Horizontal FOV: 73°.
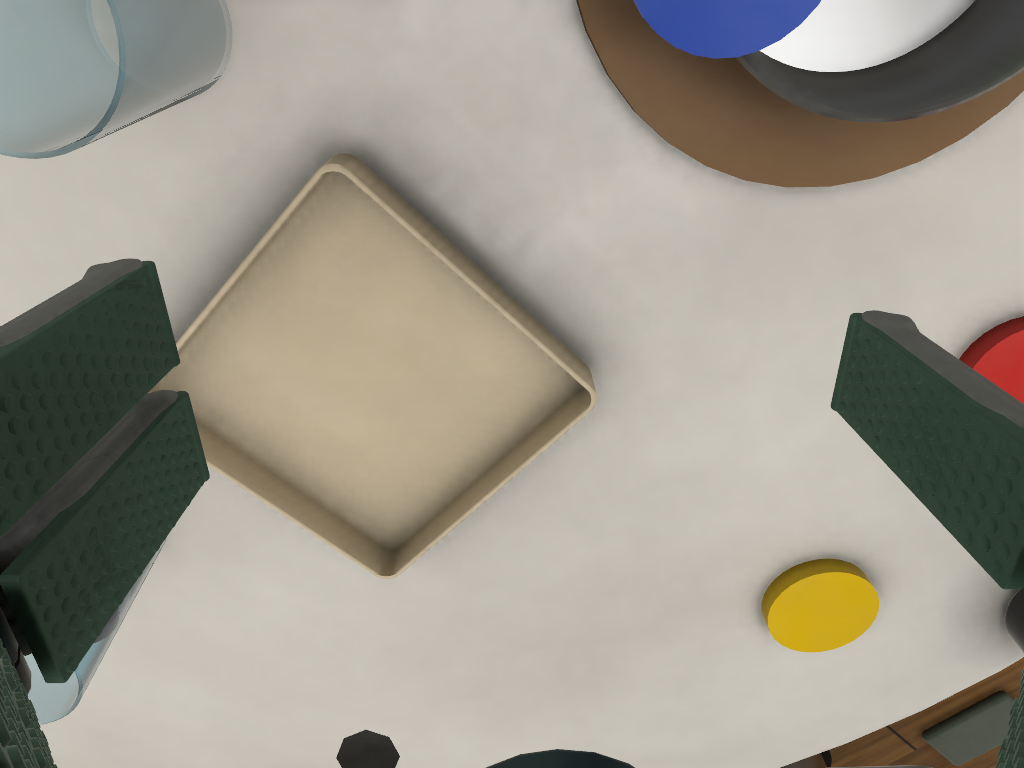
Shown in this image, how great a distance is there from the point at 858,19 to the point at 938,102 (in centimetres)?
5.4

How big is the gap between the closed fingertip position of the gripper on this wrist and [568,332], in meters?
0.191

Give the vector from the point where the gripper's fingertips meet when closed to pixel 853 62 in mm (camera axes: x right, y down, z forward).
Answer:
(143, -131, 117)

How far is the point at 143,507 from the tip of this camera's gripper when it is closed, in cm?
9.1

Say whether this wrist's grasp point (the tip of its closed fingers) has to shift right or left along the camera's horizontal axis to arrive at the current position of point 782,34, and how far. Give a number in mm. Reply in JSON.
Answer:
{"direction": "right", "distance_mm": 90}

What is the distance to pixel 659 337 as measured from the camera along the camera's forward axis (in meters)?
0.365

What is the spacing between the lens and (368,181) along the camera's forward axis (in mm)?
303

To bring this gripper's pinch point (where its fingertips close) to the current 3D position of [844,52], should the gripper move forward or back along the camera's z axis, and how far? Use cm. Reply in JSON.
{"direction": "forward", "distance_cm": 11.5}

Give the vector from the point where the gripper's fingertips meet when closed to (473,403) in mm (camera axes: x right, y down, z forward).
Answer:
(-21, 14, 202)

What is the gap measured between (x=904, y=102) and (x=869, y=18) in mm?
47

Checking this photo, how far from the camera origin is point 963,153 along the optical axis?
32.3cm

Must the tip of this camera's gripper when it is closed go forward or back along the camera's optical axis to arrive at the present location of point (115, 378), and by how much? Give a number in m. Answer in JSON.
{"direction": "back", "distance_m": 0.031}

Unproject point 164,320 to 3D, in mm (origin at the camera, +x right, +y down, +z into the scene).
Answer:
(-82, -15, 165)

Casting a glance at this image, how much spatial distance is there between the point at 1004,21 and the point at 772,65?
86 mm

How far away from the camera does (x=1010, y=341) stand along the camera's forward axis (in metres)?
0.356

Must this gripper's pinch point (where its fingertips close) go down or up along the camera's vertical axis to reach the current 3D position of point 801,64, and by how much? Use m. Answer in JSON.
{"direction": "up", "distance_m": 0.130}

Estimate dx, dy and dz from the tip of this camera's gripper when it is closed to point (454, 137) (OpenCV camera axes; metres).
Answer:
(-0.026, -0.108, 0.141)

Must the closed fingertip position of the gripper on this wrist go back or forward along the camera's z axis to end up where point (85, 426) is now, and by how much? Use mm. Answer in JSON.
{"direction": "back", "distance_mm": 41}

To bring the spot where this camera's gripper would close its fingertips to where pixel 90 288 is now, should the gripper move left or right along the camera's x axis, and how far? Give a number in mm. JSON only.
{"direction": "left", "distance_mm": 86}

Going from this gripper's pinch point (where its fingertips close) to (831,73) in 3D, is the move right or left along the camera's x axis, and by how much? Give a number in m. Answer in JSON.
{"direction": "right", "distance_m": 0.134}
